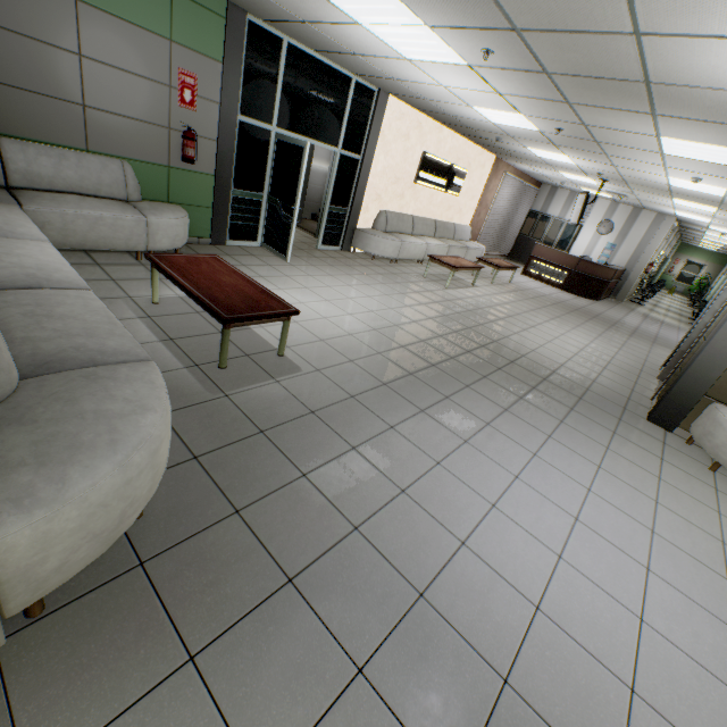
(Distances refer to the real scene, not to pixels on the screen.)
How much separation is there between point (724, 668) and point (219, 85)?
7.87m

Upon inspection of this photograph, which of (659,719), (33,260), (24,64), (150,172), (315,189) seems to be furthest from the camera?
(315,189)

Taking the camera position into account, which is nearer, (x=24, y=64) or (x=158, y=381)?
(x=158, y=381)

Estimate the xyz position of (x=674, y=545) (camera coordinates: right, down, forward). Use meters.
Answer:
(2.43, 1.43, 2.85)

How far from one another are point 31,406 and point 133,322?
224cm

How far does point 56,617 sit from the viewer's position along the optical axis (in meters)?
1.47

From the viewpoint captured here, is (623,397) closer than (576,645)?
No

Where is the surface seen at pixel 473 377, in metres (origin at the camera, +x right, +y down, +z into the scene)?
(1.37, 0.18, 4.55)

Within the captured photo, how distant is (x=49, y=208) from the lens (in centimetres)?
399

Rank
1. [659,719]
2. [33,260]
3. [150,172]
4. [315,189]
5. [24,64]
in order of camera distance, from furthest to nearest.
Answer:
1. [315,189]
2. [150,172]
3. [24,64]
4. [33,260]
5. [659,719]

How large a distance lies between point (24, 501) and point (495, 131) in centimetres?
954

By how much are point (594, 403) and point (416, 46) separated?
16.6 ft

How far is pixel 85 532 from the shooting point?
4.63 feet

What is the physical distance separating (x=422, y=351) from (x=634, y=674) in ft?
11.4

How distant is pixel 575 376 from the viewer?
220 inches

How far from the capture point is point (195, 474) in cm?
224

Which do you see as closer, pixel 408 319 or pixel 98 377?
pixel 98 377

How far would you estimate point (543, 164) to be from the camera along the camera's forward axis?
10.3 metres

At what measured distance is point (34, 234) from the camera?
3211 millimetres

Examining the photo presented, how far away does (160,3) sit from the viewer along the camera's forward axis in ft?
14.7

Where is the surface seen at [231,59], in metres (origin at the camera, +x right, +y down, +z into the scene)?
(-1.92, -4.40, 5.27)

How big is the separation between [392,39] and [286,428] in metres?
4.84

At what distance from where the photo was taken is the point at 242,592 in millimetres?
1735
